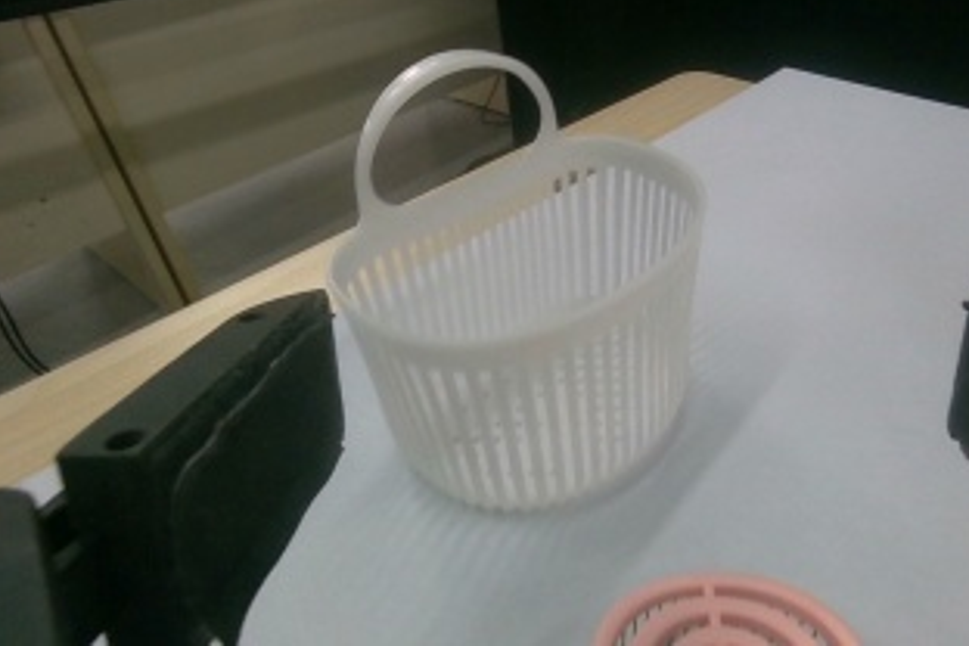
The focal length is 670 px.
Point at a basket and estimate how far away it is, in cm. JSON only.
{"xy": [510, 281], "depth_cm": 29.6}
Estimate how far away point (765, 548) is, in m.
0.230
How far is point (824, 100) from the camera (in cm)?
54.2
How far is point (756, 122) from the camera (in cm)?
51.3
